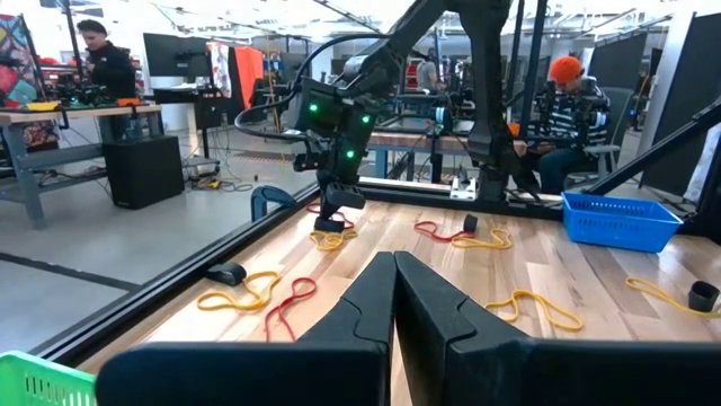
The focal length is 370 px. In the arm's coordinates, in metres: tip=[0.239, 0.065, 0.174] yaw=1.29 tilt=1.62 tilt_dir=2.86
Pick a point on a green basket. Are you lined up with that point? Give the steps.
Green basket: at (38, 382)
Where the gripper would land if lowered straight down: below the picture
Offset right in the picture: about -0.232 m
Offset up in the picture: about 0.102 m
Picture right, in the arm's axes = (cos(yaw), sin(yaw)) = (cos(1.29), sin(1.29)) = (0.277, 0.961)
Picture up, in the arm's axes = (-sin(yaw), cos(yaw)) = (-0.961, 0.277)
Move = offset right * picture right + offset up * picture up = -0.232 * (0.277, 0.961) + 0.102 * (-0.961, 0.277) = (-0.162, -0.195) m
Target = tip + move = (0.239, 0.065) + (-0.162, -0.195) = (0.077, -0.130) m
Distance to move = sqrt((-0.162)^2 + (-0.195)^2) = 0.254 m
Lined up (within 0.02 m)? 0.254 >= 0.02, so no
